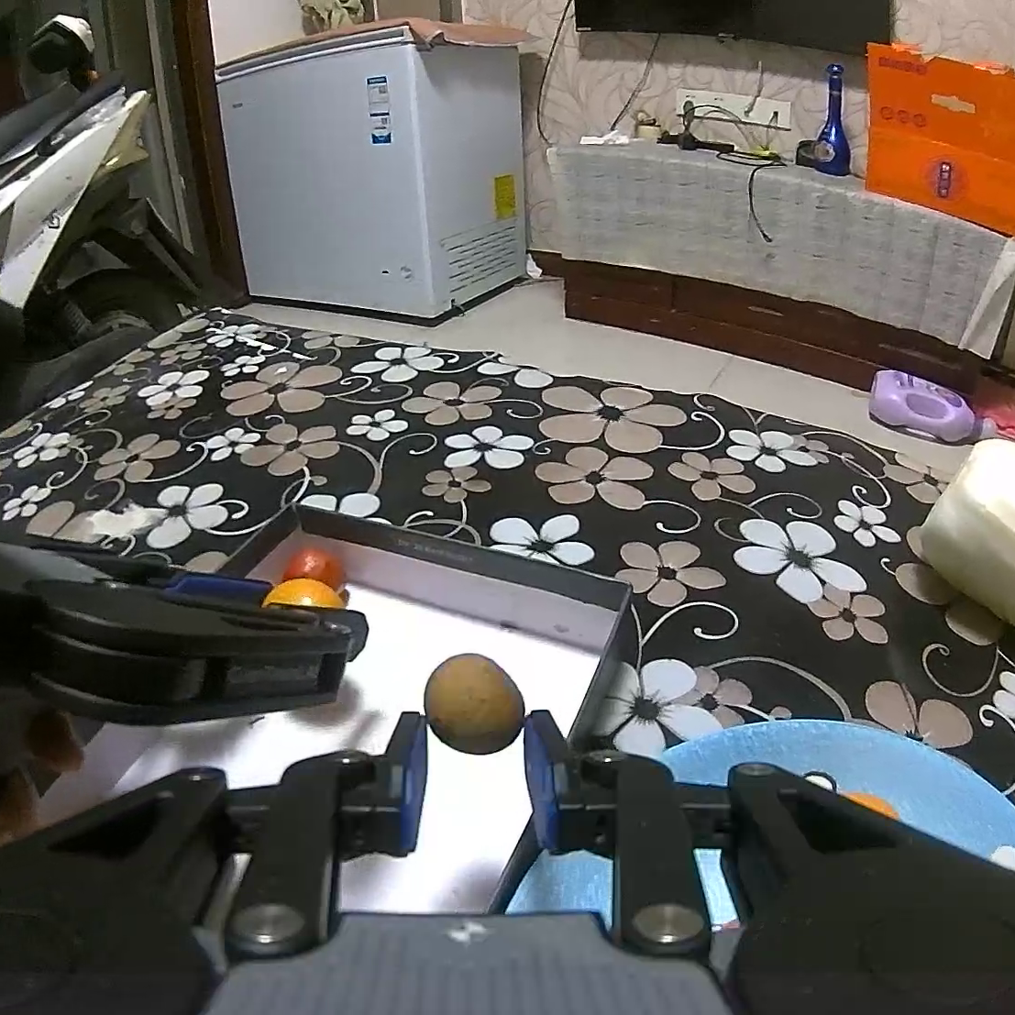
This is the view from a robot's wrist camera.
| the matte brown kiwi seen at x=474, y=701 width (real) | 0.024m |
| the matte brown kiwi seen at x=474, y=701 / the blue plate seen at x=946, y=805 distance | 0.189m |
